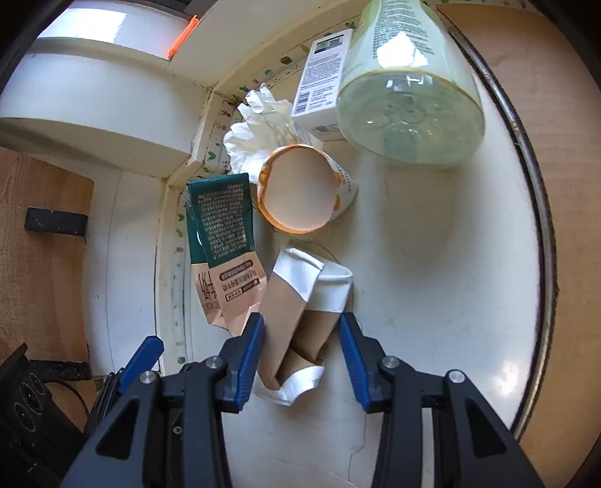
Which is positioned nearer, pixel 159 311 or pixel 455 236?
pixel 455 236

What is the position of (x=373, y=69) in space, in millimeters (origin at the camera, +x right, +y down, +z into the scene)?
(24, -62, 54)

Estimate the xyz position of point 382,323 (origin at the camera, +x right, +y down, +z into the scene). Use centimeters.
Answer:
(4.3, 3.5, 11.2)

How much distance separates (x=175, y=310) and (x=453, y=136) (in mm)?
316

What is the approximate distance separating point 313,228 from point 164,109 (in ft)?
0.720

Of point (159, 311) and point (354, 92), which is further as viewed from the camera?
point (159, 311)

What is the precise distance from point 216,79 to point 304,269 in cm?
25.7

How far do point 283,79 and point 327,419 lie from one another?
0.998ft

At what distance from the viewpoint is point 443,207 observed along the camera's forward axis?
0.096 metres

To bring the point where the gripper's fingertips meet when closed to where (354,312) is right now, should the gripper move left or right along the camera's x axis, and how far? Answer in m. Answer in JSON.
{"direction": "right", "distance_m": 0.029}

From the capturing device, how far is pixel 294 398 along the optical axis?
0.105 metres

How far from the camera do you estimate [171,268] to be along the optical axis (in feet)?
0.852

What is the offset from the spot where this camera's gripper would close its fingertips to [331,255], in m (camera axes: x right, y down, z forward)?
(0.017, -0.037, 0.008)

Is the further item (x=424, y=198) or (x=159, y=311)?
(x=159, y=311)

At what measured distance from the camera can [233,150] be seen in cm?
15.7

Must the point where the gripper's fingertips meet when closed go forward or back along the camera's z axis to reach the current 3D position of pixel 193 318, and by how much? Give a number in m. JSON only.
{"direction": "forward", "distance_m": 0.123}

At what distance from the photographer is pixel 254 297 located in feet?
0.464

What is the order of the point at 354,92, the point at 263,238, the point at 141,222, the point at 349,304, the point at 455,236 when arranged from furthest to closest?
1. the point at 141,222
2. the point at 263,238
3. the point at 349,304
4. the point at 455,236
5. the point at 354,92

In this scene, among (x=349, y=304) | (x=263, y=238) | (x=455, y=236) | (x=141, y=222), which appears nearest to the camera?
(x=455, y=236)

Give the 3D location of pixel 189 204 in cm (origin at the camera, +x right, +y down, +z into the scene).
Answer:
(-6.2, -3.0, 11.5)

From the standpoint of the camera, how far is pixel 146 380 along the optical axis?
0.061 m

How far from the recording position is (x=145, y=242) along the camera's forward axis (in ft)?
0.798

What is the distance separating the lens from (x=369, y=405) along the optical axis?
0.063m

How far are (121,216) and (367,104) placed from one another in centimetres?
28.7

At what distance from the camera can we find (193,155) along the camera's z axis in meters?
0.206

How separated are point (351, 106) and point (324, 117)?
4.2 centimetres

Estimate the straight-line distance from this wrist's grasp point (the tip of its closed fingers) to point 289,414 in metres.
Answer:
0.087
